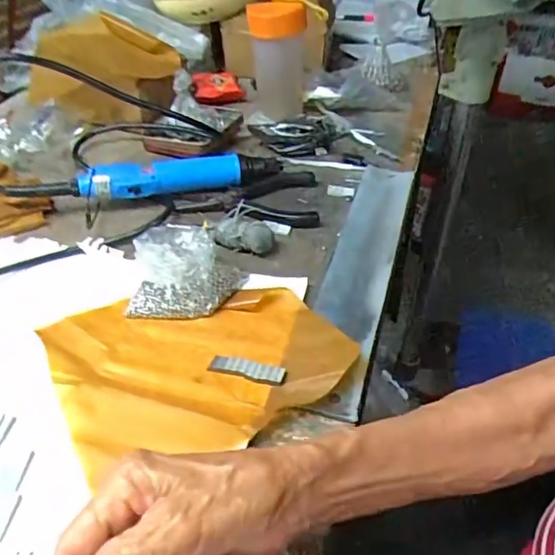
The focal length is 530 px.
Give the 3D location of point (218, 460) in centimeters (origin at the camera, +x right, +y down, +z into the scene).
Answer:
(-2.6, 8.2, 24.0)

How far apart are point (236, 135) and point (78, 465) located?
48.5cm

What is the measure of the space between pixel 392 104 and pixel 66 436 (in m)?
0.624

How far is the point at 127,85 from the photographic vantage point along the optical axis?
2.344ft

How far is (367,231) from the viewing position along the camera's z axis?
51.1cm

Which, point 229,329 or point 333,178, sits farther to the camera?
point 333,178

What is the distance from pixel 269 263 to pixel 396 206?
152 millimetres

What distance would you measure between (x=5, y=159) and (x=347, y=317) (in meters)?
0.485

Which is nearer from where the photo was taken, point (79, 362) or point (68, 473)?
point (68, 473)

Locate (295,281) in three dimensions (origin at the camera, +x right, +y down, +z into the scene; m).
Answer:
(0.015, 0.003, 0.453)

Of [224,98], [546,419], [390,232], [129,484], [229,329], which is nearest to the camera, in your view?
[129,484]

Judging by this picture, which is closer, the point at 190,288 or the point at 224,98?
the point at 190,288

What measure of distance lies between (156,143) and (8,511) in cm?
49.3

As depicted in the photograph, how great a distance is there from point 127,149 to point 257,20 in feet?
0.790

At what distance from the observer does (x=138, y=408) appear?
0.351m

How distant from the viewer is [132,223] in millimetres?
581

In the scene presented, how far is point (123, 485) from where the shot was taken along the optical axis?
0.778ft

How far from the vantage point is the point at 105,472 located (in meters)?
0.321

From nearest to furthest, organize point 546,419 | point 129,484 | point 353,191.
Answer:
1. point 129,484
2. point 546,419
3. point 353,191

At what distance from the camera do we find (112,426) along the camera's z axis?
341 mm

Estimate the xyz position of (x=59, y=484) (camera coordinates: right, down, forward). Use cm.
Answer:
(-13.1, 12.4, 31.8)

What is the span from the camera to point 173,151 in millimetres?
678

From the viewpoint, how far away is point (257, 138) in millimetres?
693
